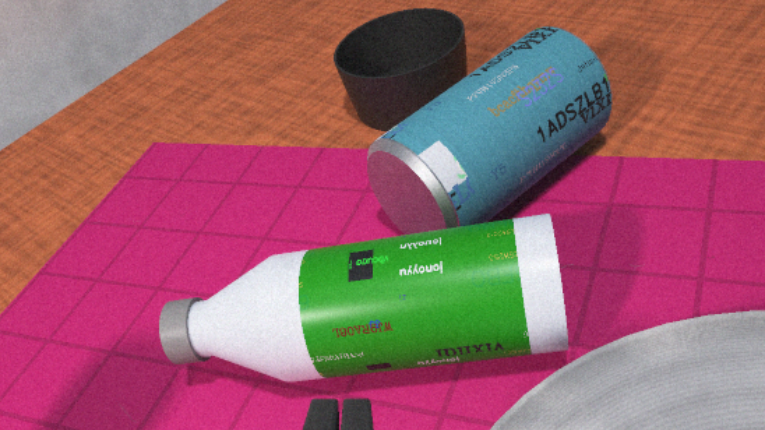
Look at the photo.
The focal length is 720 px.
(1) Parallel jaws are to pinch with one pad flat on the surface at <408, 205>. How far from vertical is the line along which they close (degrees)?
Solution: 90°.
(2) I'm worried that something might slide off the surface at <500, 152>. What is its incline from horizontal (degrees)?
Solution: 62°.
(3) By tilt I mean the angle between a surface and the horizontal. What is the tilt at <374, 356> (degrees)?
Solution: 90°.
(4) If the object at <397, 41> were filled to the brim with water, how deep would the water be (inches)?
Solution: 1.4 inches.
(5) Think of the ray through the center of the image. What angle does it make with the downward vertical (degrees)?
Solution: 52°.
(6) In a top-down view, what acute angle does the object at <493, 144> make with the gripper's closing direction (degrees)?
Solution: 40°.
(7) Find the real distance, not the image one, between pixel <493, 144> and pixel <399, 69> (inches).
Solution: 7.6 inches.
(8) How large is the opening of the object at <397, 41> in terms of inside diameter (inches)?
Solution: 3.2 inches.
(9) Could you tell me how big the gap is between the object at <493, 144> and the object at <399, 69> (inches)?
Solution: 1.6 inches.
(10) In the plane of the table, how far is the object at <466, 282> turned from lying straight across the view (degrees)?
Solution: 3°.
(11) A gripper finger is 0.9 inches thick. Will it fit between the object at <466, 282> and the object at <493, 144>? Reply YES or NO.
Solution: NO.
